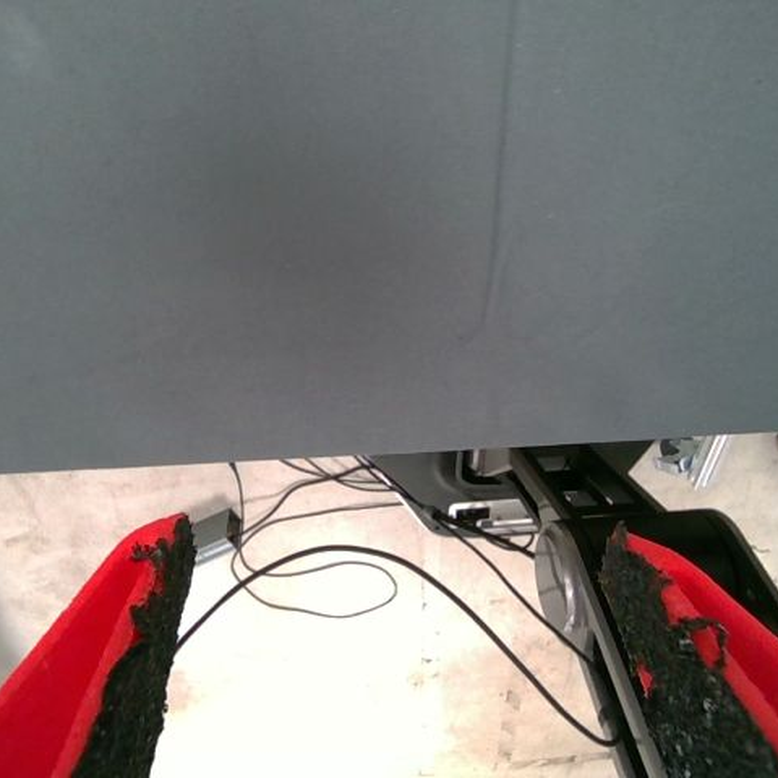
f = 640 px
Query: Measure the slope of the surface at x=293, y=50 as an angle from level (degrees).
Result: 0
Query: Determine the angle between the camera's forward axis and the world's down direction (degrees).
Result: 32
